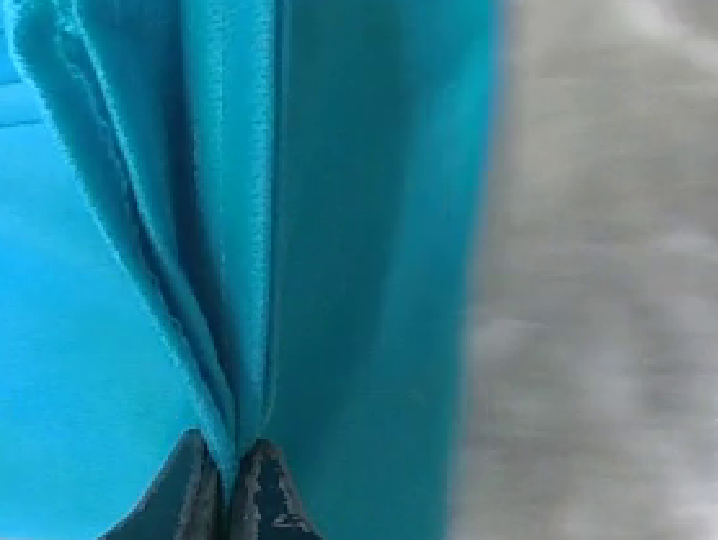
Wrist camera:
Estimate how far from the lens the spot at x=541, y=122 is. A rough figure will do.
Answer:
22 cm
Estimate the camera's range to the spot at x=476, y=187. A rough figure will do.
Answer:
22 cm
Guess how far the spot at x=659, y=326 is from the lens. A rough figure will do.
Answer:
22 cm
What's the distance to the spot at x=703, y=282 from the camera position? A rough figure will do.
Answer:
21 cm
Need depth of the spot at x=45, y=148 from the camera. A rough figure will do.
Answer:
23 cm
